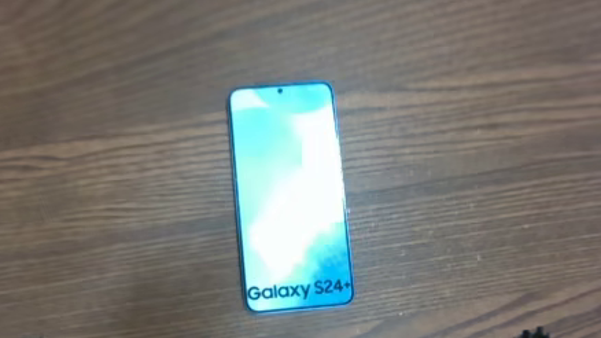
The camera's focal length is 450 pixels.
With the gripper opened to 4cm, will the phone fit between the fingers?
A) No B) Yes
A) No
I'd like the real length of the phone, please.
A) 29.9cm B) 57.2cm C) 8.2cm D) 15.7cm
D) 15.7cm
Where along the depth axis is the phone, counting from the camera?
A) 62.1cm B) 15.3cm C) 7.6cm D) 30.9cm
D) 30.9cm
